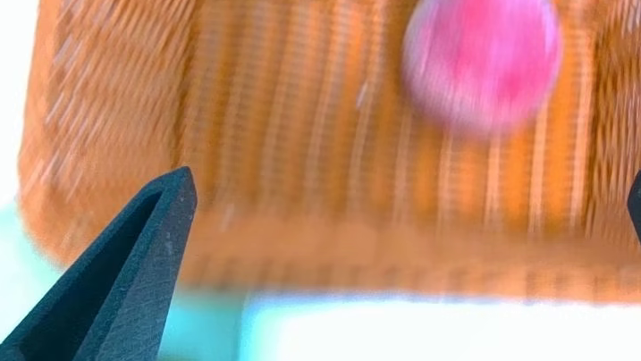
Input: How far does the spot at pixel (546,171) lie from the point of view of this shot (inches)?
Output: 12.0 in
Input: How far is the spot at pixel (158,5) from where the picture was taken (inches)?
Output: 12.5 in
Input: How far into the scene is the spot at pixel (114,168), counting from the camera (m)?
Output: 0.286 m
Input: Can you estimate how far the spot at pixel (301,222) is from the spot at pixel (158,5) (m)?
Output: 0.139 m
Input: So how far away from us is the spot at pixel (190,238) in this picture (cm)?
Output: 25.7 cm
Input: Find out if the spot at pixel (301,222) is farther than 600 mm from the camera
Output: no
